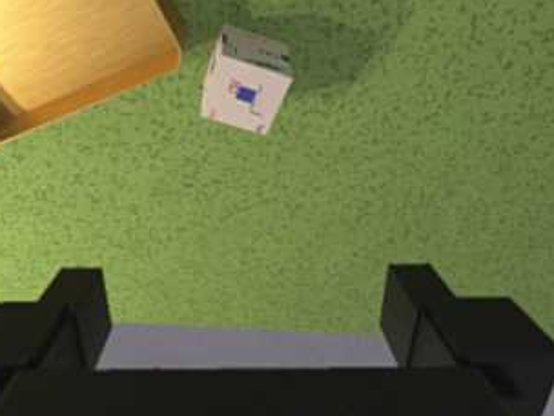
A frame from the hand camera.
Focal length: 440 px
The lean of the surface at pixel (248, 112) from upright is 90°.
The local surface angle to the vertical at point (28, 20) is 90°.
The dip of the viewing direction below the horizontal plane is 45°.
